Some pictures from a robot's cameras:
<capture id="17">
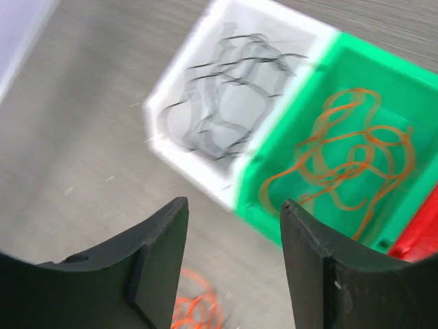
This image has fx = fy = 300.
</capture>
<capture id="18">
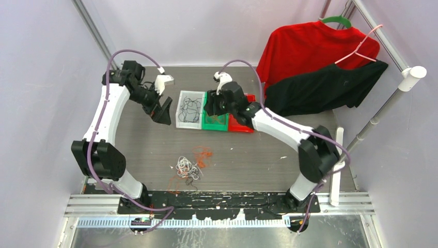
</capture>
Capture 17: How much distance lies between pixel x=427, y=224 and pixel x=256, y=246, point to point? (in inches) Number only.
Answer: 6.4
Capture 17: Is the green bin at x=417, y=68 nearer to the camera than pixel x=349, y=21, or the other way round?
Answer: green bin at x=417, y=68
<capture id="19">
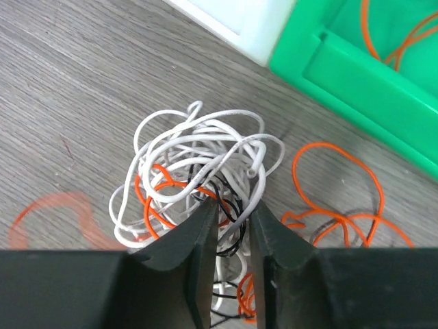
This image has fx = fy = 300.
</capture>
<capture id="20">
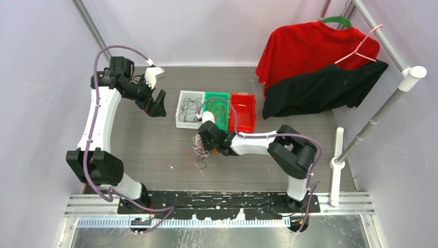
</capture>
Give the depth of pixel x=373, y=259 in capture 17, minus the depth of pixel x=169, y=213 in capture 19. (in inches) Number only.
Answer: -3.9
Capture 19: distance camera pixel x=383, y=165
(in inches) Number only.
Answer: 5.9
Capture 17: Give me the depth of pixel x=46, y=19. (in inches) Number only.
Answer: 19.8
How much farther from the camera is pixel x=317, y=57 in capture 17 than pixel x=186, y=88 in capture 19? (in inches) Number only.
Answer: 2.8
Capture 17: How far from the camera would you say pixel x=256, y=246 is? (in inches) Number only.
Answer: 12.1
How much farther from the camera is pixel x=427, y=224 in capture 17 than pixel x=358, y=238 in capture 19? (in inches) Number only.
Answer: 1.4
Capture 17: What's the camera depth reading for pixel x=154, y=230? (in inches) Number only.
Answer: 4.0
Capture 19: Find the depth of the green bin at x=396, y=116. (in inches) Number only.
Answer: 4.4
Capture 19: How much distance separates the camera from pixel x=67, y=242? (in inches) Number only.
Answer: 7.4
